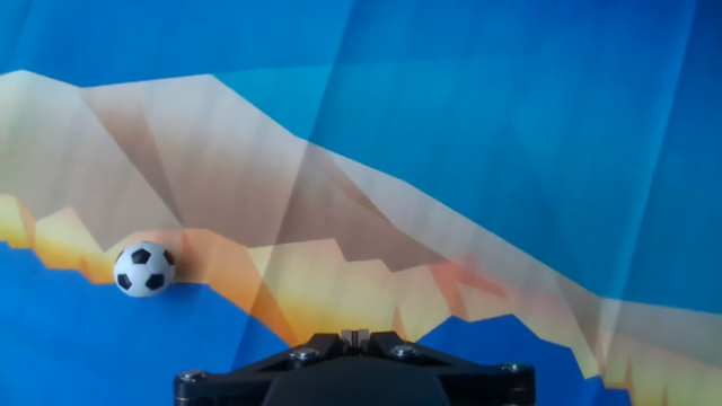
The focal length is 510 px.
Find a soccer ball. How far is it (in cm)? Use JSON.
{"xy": [143, 268], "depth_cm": 31.1}
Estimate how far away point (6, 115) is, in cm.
35.2
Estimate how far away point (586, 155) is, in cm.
34.3
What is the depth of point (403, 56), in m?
0.35
